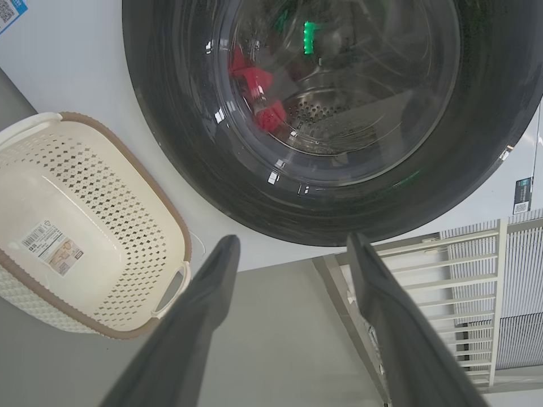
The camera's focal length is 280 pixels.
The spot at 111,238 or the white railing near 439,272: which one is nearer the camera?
spot at 111,238

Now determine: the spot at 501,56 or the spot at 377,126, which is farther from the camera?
spot at 377,126

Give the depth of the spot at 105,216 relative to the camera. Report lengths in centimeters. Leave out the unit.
51.6

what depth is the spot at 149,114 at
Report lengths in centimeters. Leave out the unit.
40.6

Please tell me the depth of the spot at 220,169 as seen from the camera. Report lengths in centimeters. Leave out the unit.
42.4

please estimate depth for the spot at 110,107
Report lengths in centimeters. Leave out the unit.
44.8

